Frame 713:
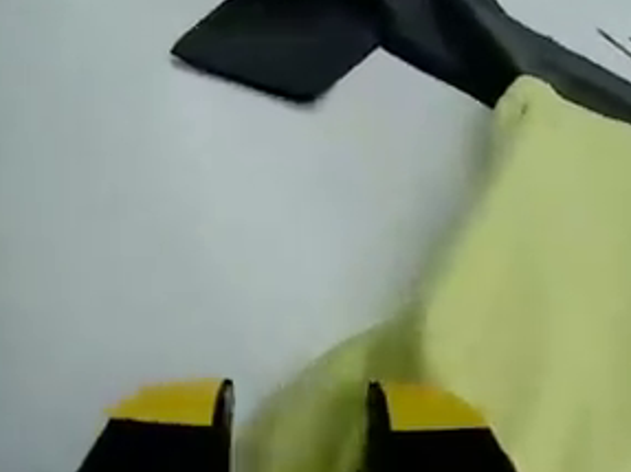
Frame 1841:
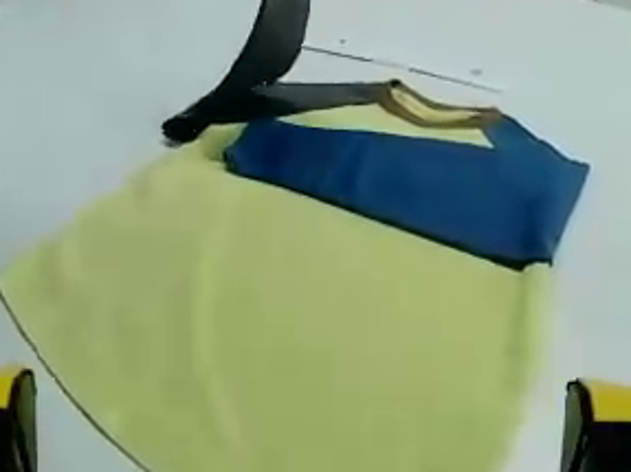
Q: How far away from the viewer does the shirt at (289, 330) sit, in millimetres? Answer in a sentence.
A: Relative to the camera, the shirt at (289, 330) sits at a depth of 279 millimeters.
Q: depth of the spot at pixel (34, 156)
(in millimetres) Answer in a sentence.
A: Measured from the camera, the spot at pixel (34, 156) is 441 millimeters away.
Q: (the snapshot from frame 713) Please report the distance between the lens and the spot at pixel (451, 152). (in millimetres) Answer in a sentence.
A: The distance from the camera to the spot at pixel (451, 152) is 213 millimeters.
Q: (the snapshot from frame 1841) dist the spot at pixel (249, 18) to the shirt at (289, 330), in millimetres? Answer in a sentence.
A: The real-world distance between the spot at pixel (249, 18) and the shirt at (289, 330) is approximately 632 millimeters.
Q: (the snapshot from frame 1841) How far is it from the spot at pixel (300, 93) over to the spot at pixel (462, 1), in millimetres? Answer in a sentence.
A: Measured in 3D, the distance from the spot at pixel (300, 93) to the spot at pixel (462, 1) is 493 millimeters.
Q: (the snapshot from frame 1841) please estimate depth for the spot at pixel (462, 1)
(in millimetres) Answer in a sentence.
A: The distance between the lens and the spot at pixel (462, 1) is 770 millimeters.
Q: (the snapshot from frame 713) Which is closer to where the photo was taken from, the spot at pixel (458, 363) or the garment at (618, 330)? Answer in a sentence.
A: In the comparison between the spot at pixel (458, 363) and the garment at (618, 330), the closer to the camera is the spot at pixel (458, 363).
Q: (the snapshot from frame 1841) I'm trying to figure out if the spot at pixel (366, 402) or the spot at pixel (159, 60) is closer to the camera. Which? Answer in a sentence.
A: In the depth comparison of the spot at pixel (366, 402) and the spot at pixel (159, 60), the closer one is the spot at pixel (366, 402).
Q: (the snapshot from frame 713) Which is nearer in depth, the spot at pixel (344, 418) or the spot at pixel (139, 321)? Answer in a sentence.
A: Between the spot at pixel (344, 418) and the spot at pixel (139, 321), the one that comes first in depth is the spot at pixel (344, 418).
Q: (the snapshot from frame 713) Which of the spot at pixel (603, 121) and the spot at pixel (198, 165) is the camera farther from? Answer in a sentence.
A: Between the spot at pixel (198, 165) and the spot at pixel (603, 121), the one that lies farther from the camera is the spot at pixel (603, 121).
